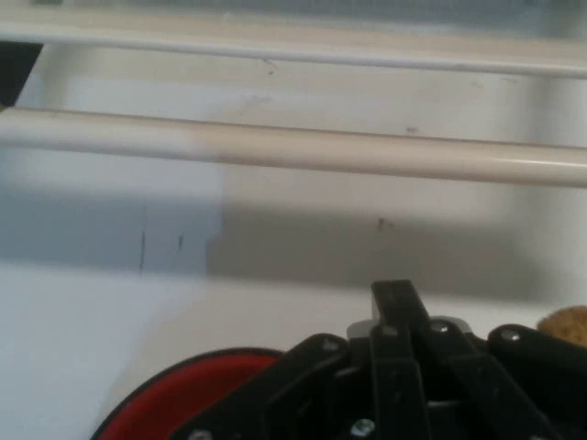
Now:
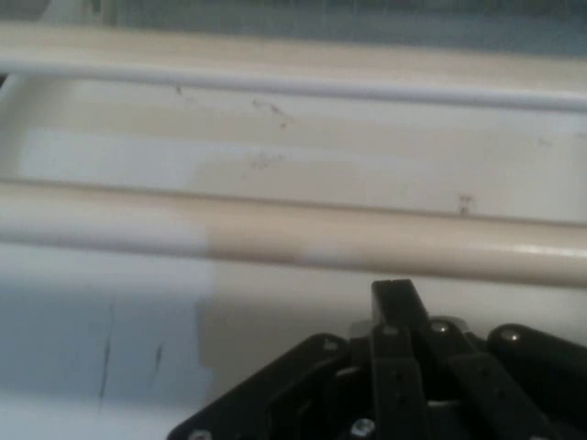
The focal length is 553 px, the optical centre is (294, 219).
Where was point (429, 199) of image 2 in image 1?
[383, 130]
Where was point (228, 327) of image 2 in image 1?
[230, 223]
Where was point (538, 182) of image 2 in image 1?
[468, 117]
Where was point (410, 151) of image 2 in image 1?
[371, 93]
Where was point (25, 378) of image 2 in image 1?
[86, 257]
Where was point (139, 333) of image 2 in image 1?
[166, 227]
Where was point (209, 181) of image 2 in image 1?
[214, 116]
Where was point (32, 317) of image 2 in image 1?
[88, 216]
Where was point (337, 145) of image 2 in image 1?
[315, 88]
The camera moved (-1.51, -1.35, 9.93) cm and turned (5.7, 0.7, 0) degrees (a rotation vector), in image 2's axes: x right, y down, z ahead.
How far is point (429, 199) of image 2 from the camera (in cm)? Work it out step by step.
Match in image 1: (383, 130)
Lens distortion: small
Without the rotation = (383, 130) rotated by (-5.7, -0.7, 0) degrees = (375, 186)
Disparity in x = 375 - 429 = -54 px
Pixels from centre = 375 - 294 = 81 px
Depth = (focal length × move right - pixels from centre × move ahead) / disparity = (553 × (-1.51) - 81 × 9.93) / (-54) = (-835.03 - 804.33) / (-54) = -1639.36 / (-54) = 30.4 cm
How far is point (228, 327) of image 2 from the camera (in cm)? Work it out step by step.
Match in image 1: (230, 223)
Lens distortion: small
Without the rotation = (230, 223) rotated by (-5.7, -0.7, 0) degrees = (223, 278)
Disparity in y = 278 - 327 = -49 px
Pixels from centre = 278 - 219 = 59 px
Depth = (focal length × move down - pixels from centre × move ahead) / disparity = (553 × (-1.35) - 59 × 9.93) / (-49) = (-746.55 - 585.87) / (-49) = -1332.42 / (-49) = 27.2 cm
